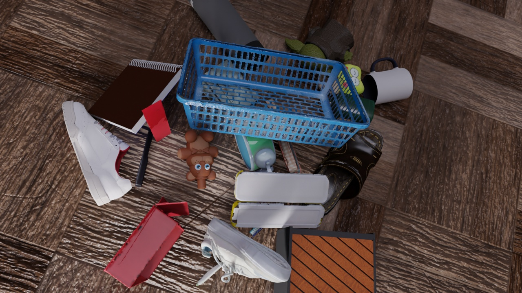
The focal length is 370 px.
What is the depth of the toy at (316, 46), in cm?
94.9
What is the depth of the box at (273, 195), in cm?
79.2
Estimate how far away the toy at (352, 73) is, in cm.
95.1
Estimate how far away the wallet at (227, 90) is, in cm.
89.7
